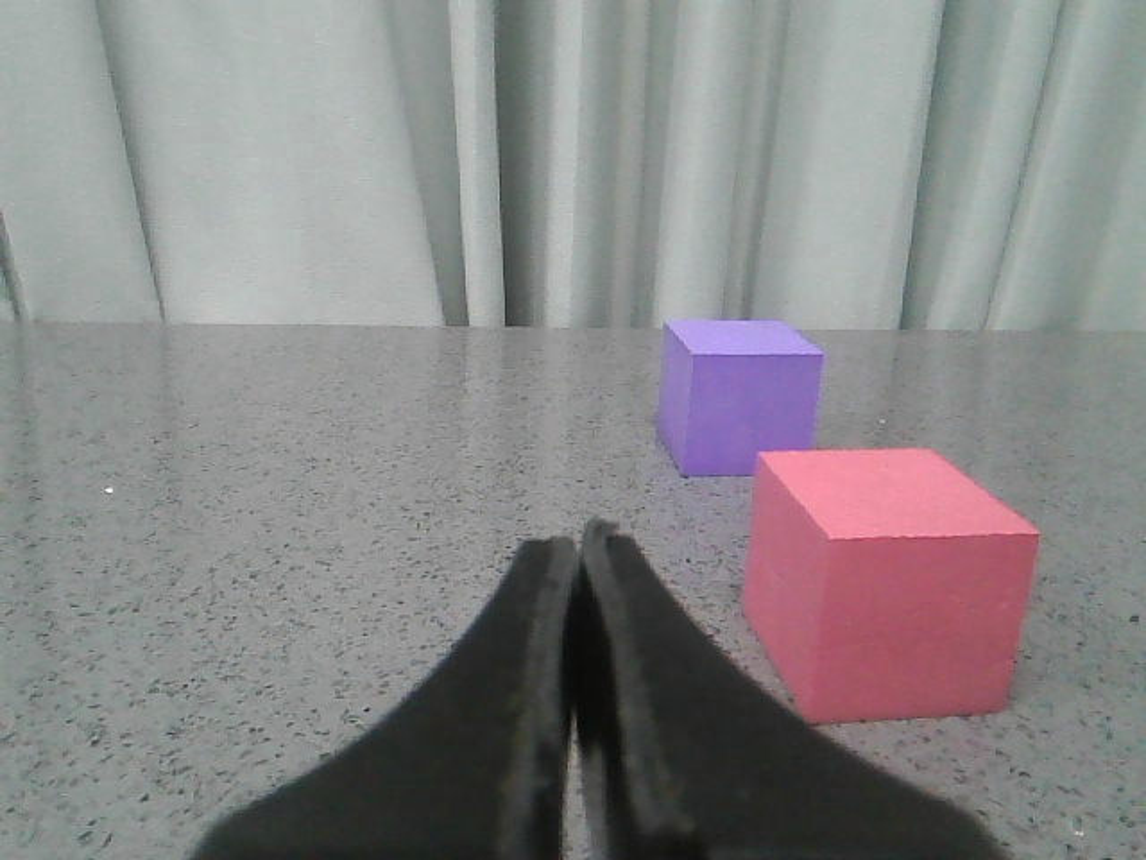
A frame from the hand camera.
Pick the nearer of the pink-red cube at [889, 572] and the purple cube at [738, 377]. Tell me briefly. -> The pink-red cube, it seems.
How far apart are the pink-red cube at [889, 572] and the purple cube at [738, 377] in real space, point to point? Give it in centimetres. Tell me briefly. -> 16.6 centimeters
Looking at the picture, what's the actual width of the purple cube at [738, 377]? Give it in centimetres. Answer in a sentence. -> That'd be about 7.8 centimeters.
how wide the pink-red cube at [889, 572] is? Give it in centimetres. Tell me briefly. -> Maybe 8.4 centimeters.
